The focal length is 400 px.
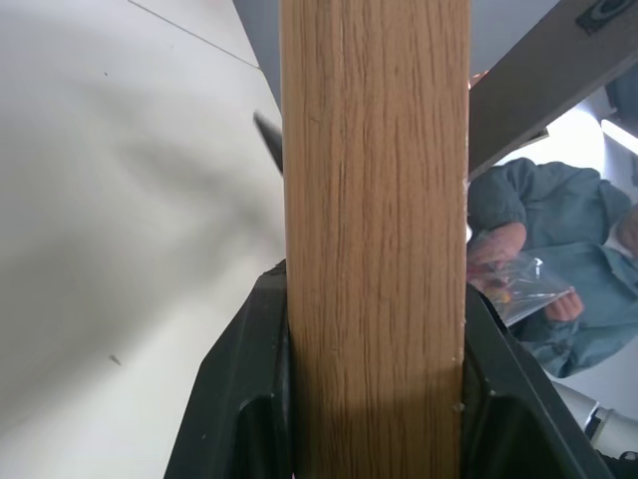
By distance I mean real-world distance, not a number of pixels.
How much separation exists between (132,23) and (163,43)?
0.040m

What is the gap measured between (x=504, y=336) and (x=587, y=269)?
3.414ft

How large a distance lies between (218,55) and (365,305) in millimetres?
481

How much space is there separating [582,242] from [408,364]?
1063 mm

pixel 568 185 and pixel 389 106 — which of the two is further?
pixel 568 185

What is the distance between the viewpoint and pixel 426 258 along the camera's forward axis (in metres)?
0.062

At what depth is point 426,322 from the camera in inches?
2.45

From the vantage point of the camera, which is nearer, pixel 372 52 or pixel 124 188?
pixel 372 52

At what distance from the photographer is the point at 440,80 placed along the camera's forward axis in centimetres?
6.3

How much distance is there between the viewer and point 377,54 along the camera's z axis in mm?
62

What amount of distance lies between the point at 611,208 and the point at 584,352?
35.5cm

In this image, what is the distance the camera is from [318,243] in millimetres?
63

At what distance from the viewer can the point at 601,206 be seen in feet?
3.107

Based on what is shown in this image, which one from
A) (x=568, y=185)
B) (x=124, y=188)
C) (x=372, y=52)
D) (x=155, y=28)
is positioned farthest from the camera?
(x=568, y=185)

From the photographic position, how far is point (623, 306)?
0.902 metres

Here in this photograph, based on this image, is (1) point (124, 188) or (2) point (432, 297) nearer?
(2) point (432, 297)

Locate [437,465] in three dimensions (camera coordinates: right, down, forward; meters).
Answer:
(0.019, 0.036, 0.063)

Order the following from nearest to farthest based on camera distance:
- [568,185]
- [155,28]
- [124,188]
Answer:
[124,188] → [155,28] → [568,185]

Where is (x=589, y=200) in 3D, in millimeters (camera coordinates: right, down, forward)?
(665, -101, 955)

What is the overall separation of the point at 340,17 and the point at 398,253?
0.039 meters

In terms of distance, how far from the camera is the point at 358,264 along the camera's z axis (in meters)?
0.063

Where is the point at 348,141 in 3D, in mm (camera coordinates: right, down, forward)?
(5, -16, 63)

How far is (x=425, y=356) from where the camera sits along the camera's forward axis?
0.205 ft
